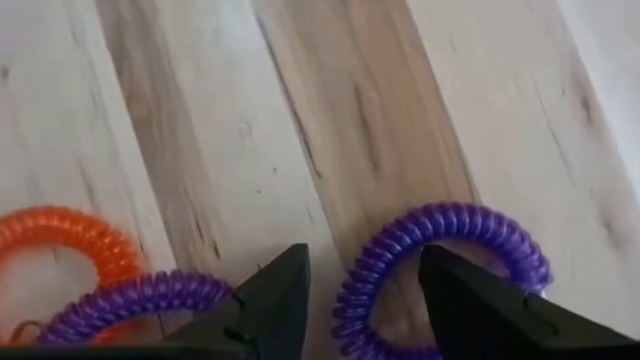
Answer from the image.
Estimate the camera's range to the orange coil at (31,258). (Unit: m)

About 0.103 metres

What's the straight distance from the purple coil at (463,222) over to the orange coil at (31,258) (m)?

About 0.113 metres

the purple coil at (463,222) further than 0.05 metres from cam

Yep

Camera-to-pixel (187,129) range (m)?

About 0.106 metres

How far is pixel (414,63) from me, looking through this camera (m)?

About 0.107 metres

